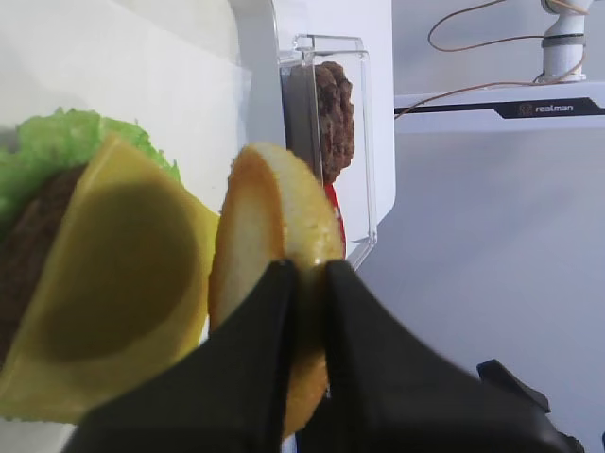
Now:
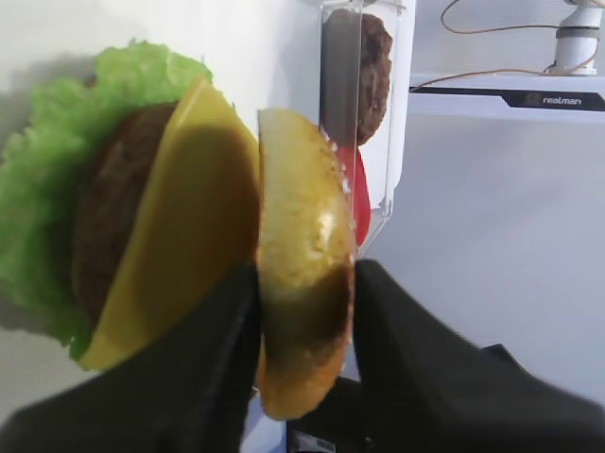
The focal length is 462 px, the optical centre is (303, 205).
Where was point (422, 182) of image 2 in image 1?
[429, 198]
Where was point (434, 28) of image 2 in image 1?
[421, 49]
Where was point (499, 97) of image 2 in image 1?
[492, 110]
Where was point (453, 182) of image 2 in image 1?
[460, 196]
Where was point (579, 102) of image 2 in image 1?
[571, 108]
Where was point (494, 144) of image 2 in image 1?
[497, 155]
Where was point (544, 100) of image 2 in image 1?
[537, 109]
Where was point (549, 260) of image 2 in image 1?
[566, 265]
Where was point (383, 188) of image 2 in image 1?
[366, 218]
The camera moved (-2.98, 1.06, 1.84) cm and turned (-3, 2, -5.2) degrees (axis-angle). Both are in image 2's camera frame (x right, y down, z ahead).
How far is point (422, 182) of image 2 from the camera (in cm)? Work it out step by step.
Match in image 1: (429, 198)
Lens distortion: small
Without the rotation = (429, 198) rotated by (3, -2, 5.2) degrees = (413, 185)
Shift in x = 413 - 422 = -9 px, too small to triangulate
Depth by eye ≈ 178.9 cm
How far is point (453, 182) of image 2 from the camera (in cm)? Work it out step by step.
Match in image 1: (460, 196)
Lens distortion: small
Without the rotation = (460, 196) rotated by (3, -2, 5.2) degrees = (444, 185)
Shift in x = 444 - 453 = -9 px, too small to triangulate
Depth by eye ≈ 174.0 cm
